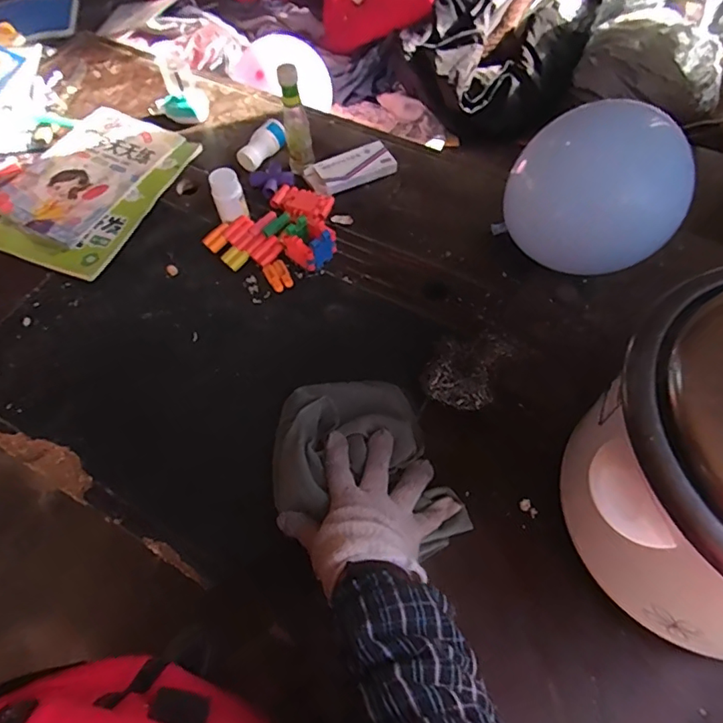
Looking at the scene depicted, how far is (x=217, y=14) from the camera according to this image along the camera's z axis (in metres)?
1.254

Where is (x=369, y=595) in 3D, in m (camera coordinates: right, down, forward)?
(0.005, 0.164, 0.366)

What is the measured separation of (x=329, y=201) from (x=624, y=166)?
378mm

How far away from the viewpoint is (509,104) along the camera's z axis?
1.044 m

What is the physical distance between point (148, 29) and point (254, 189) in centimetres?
71.9

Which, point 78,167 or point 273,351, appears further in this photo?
point 78,167

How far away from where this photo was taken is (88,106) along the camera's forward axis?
35.08 inches

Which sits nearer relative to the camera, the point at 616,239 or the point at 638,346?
the point at 638,346

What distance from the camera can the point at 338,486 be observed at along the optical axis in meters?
0.510

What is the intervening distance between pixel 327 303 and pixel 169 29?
93.2 cm

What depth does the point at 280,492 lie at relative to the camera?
533mm

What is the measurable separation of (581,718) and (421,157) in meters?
0.730

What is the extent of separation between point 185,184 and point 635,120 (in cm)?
60.2

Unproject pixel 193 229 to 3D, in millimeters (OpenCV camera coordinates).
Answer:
(-239, -187, 741)

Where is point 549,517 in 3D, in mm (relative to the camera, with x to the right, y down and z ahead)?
(190, 159, 530)

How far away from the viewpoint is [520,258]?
2.238ft

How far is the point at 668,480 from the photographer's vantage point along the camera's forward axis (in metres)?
0.328

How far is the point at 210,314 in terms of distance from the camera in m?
0.675

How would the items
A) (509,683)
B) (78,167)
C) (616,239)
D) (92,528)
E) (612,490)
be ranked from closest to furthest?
(612,490), (509,683), (616,239), (78,167), (92,528)

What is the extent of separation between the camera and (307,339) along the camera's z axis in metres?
0.661

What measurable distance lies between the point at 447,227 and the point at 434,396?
275 mm

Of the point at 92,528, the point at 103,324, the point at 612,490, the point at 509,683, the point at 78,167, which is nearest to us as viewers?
the point at 612,490

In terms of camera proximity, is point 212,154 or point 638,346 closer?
point 638,346
